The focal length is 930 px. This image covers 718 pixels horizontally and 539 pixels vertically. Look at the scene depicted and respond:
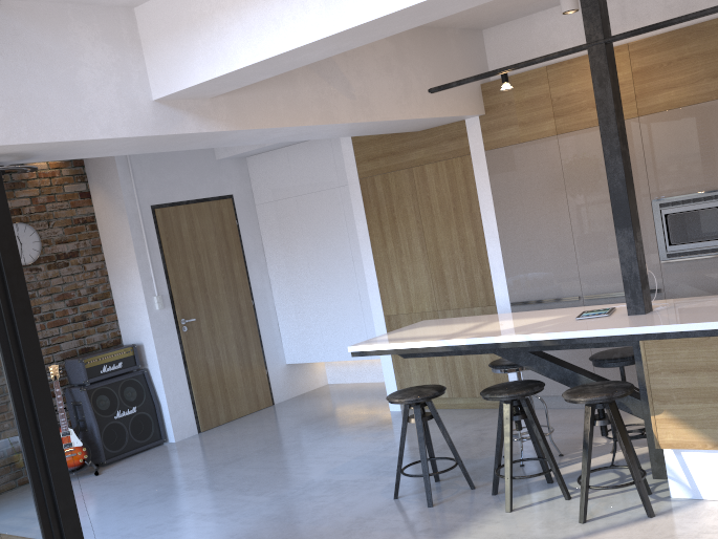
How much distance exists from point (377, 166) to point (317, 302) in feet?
6.30

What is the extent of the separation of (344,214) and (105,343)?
2.48 m

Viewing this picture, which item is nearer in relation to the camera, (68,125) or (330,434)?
(68,125)

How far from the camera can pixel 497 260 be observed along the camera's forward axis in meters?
7.04

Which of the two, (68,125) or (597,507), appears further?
(597,507)

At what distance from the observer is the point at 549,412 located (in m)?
6.88

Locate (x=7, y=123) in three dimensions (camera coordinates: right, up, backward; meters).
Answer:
(-1.50, 0.62, -4.01)

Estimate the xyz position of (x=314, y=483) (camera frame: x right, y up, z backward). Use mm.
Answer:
(-293, -1426, -6114)

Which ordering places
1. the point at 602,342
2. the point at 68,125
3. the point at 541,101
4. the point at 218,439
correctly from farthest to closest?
the point at 218,439
the point at 541,101
the point at 602,342
the point at 68,125

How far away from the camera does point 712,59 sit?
19.2 ft

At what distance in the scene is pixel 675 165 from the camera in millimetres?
6080

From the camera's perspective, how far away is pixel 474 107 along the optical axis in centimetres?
682

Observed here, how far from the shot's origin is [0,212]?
4.48m

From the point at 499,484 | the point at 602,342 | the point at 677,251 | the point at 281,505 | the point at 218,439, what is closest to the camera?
the point at 602,342

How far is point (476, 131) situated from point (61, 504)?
4038mm

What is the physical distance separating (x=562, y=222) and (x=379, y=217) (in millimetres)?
1650

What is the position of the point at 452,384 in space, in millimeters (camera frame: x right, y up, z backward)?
(757, -931, -7495)

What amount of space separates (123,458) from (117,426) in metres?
0.30

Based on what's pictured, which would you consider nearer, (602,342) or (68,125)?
(68,125)

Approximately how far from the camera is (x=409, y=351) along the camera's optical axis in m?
5.47

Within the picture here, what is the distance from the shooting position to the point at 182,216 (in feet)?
28.4

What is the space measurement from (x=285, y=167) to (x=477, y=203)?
2.57 meters

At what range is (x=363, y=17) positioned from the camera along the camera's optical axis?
3.73m
